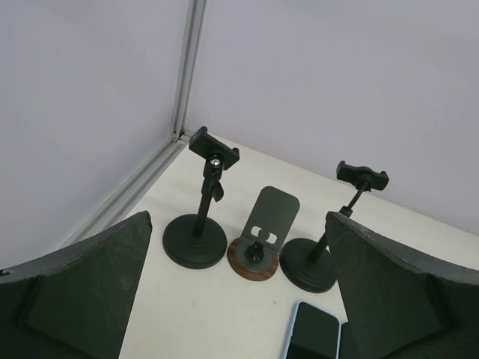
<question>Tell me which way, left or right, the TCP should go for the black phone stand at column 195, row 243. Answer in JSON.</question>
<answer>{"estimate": "left"}</answer>
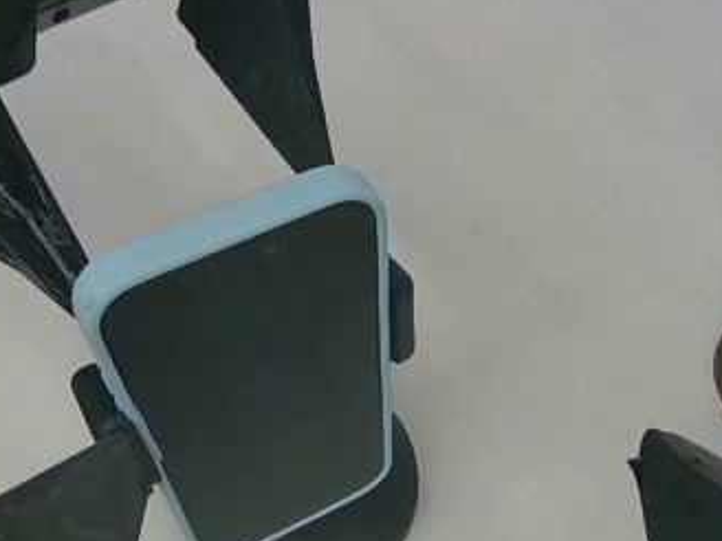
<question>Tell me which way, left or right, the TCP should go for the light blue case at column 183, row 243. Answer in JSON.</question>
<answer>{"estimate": "left"}</answer>
